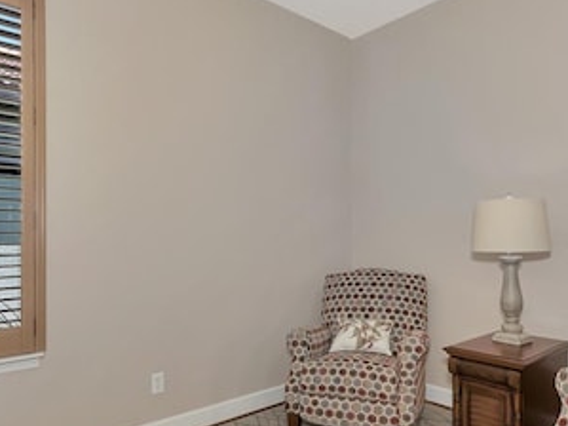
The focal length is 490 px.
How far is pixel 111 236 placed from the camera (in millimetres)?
2791

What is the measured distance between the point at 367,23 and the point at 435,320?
235cm

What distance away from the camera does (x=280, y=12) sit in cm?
369

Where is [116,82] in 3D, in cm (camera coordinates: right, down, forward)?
(-92, -71, 284)

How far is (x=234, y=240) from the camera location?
3.34 m

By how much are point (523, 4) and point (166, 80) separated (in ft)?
7.40

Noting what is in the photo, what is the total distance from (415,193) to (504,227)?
1164 millimetres

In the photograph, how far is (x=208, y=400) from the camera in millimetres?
3130

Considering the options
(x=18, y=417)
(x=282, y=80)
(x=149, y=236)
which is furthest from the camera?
(x=282, y=80)

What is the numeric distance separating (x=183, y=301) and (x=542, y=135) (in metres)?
2.42

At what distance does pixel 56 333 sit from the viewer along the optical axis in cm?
258

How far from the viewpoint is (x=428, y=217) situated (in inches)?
140

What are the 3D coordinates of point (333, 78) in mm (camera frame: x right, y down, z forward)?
(414, -1073, 4049)

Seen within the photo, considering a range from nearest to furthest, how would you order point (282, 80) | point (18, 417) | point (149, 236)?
point (18, 417), point (149, 236), point (282, 80)

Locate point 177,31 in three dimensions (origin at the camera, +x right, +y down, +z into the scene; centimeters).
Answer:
(-63, -109, 311)

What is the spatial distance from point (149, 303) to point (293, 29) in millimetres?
2254

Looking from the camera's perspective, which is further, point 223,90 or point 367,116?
point 367,116

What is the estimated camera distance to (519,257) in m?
2.75

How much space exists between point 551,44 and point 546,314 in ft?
5.33

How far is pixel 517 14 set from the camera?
311 centimetres

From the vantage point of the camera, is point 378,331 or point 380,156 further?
point 380,156

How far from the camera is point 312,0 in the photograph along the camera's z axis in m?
3.61
